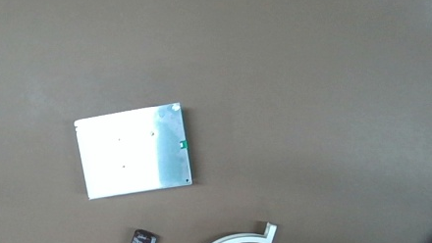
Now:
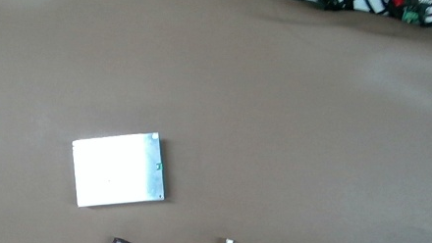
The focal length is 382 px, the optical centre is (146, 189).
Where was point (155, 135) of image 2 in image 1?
[176, 106]
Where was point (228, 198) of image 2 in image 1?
[267, 175]
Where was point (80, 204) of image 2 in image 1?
[91, 195]
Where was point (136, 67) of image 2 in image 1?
[145, 19]
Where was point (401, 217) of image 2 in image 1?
out of view
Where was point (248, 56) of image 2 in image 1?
out of view
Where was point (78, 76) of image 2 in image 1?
[73, 37]
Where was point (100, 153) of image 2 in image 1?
[110, 133]
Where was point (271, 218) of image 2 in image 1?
[320, 196]
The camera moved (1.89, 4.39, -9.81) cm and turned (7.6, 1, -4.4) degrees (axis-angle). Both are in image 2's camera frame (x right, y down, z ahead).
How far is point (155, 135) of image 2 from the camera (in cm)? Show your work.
Match in image 1: (176, 106)
Lens distortion: small
With the camera's turn undone = (176, 106) rotated by (-7.6, -1, 4.4) degrees = (173, 160)
Parallax in y = 160 - 135 = 25 px
Pixels from centre = 160 - 189 = -29 px
Depth = (focal length × move down - pixels from centre × move ahead) / parallax = (382 × 4.39 - (-29) × (-9.81)) / 25 = (1676.98 - 284.49) / 25 = 1392.49 / 25 = 55.7 cm
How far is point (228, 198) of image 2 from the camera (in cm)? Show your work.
Match in image 1: (267, 175)
Lens distortion: small
With the camera's turn undone = (267, 175) rotated by (-7.6, -1, 4.4) degrees = (259, 235)
Parallax in y = 235 - 198 = 37 px
Pixels from centre = 235 - 189 = 46 px
Depth = (focal length × move down - pixels from centre × move ahead) / parallax = (382 × 4.39 - 46 × (-9.81)) / 37 = (1676.98 - (-451.26)) / 37 = 2128.24 / 37 = 57.5 cm
